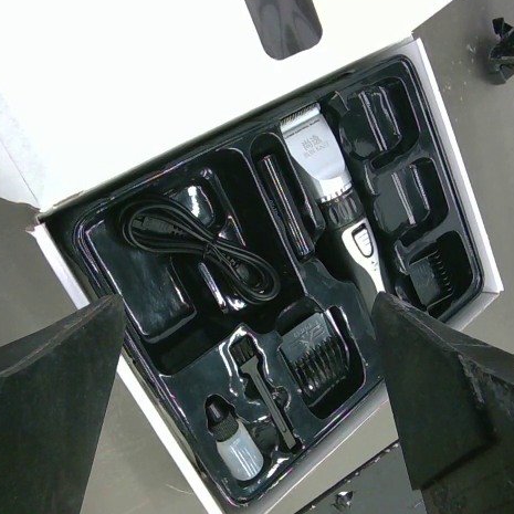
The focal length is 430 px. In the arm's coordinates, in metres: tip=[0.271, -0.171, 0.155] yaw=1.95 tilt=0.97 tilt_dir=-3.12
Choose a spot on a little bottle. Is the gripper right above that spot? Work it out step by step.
Little bottle: pixel (230, 449)
Where the gripper would land: (153, 284)
Offset right in the image ≈ 0.035 m
Offset up in the image ≈ -0.094 m
Image right, in the arm's axes = (cos(yaw), sin(yaw)) = (cos(1.95), sin(1.95)) = (-0.370, 0.929)
Image up, in the arm's axes = (-sin(yaw), cos(yaw)) = (-0.929, -0.370)
Move = offset right × image right + offset up × image up = 0.035 × (-0.370, 0.929) + (-0.094) × (-0.929, -0.370) = (0.074, 0.067) m
New position = tip + move = (0.271, -0.171) + (0.074, 0.067) = (0.345, -0.104) m
Distance to move = √(0.074² + 0.067²) = 0.100 m
Lined up (within 0.02 m)? 0.100 ≥ 0.02, so no
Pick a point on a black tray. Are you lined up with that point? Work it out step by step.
Black tray: pixel (150, 311)
Where the gripper would land: (153, 284)
Offset right in the image ≈ -0.001 m
Offset up in the image ≈ -0.017 m
Image right, in the arm's axes = (cos(yaw), sin(yaw)) = (cos(1.95), sin(1.95)) = (-0.370, 0.929)
Image up, in the arm's axes = (-sin(yaw), cos(yaw)) = (-0.929, -0.370)
Move = offset right × image right + offset up × image up = -0.001 × (-0.370, 0.929) + (-0.017) × (-0.929, -0.370) = (0.016, 0.005) m
New position = tip + move = (0.271, -0.171) + (0.016, 0.005) = (0.287, -0.166) m
Distance to move = √(0.016² + 0.005²) = 0.017 m
Lined up (within 0.02 m)? 0.017 < 0.02, so yes
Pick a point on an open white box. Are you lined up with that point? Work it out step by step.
Open white box: pixel (106, 73)
Where the gripper would land: (153, 284)
Offset right in the image ≈ -0.037 m
Offset up in the image ≈ 0.101 m
Image right, in the arm's axes = (cos(yaw), sin(yaw)) = (cos(1.95), sin(1.95)) = (-0.370, 0.929)
Image up, in the arm's axes = (-sin(yaw), cos(yaw)) = (-0.929, -0.370)
Move = offset right × image right + offset up × image up = -0.037 × (-0.370, 0.929) + 0.101 × (-0.929, -0.370) = (-0.080, -0.072) m
New position = tip + move = (0.271, -0.171) + (-0.080, -0.072) = (0.191, -0.243) m
Distance to move = √((-0.080)² + (-0.072)²) = 0.108 m
Lined up (within 0.02 m)? 0.108 ≥ 0.02, so no
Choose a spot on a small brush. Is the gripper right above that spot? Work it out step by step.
Small brush: pixel (260, 388)
Where the gripper would land: (153, 284)
Offset right in the image ≈ 0.054 m
Offset up in the image ≈ -0.061 m
Image right, in the arm's axes = (cos(yaw), sin(yaw)) = (cos(1.95), sin(1.95)) = (-0.370, 0.929)
Image up, in the arm's axes = (-sin(yaw), cos(yaw)) = (-0.929, -0.370)
Move = offset right × image right + offset up × image up = 0.054 × (-0.370, 0.929) + (-0.061) × (-0.929, -0.370) = (0.037, 0.073) m
New position = tip + move = (0.271, -0.171) + (0.037, 0.073) = (0.308, -0.098) m
Distance to move = √(0.037² + 0.073²) = 0.082 m
Lined up (within 0.02 m)? 0.082 ≥ 0.02, so no
